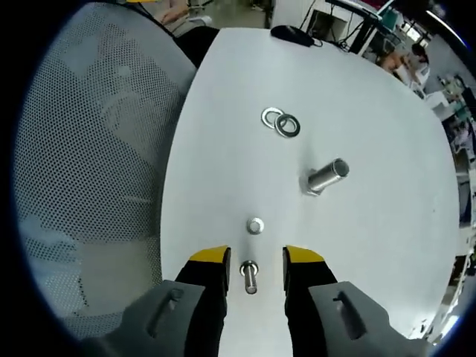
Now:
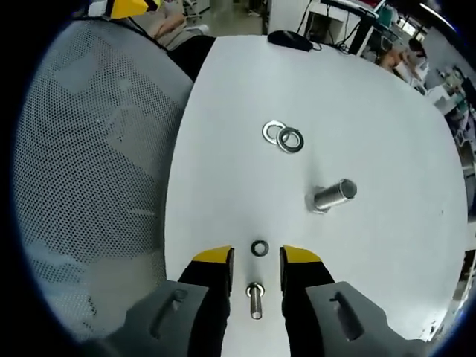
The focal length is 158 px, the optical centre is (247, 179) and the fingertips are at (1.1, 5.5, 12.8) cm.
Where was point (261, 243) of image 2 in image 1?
[256, 221]
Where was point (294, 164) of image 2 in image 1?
[290, 148]
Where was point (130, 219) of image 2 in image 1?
[125, 208]
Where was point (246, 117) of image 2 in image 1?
[246, 104]
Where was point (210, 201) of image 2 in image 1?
[207, 183]
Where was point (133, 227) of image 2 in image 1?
[128, 215]
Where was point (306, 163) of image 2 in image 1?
[302, 148]
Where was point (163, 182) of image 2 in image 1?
[161, 169]
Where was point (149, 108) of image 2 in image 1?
[149, 94]
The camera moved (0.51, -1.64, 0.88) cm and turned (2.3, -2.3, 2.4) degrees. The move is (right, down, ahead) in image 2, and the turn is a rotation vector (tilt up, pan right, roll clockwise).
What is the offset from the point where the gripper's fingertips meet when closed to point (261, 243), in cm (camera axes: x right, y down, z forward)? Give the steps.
Same point in image 1: (256, 221)
Lens distortion: too large to triangulate
Depth ~ 16.4 cm
Right of the camera ~ 1.6 cm
Down from the camera ~ 7.2 cm
Offset = (right, down, depth) - fingertips = (1.6, 7.2, 16.4) - (1.1, 5.5, 12.8) = (0.5, 1.7, 3.6) cm
Is that point where the fingertips would close? no
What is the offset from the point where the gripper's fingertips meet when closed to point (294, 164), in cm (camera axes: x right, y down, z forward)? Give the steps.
Same point in image 1: (290, 148)
Lens distortion: too large to triangulate
Depth ~ 19.0 cm
Right of the camera = (x - centre x) * depth / focal length = (294 - 247) * 19.0 / 158 = 5.7 cm
Down from the camera = (y - centre y) * depth / focal length = (164 - 179) * 19.0 / 158 = -1.8 cm
Offset = (right, down, depth) - fingertips = (5.7, -1.8, 19.0) - (1.1, 5.5, 12.8) = (4.6, -7.3, 6.2) cm
Is that point where the fingertips would close? no
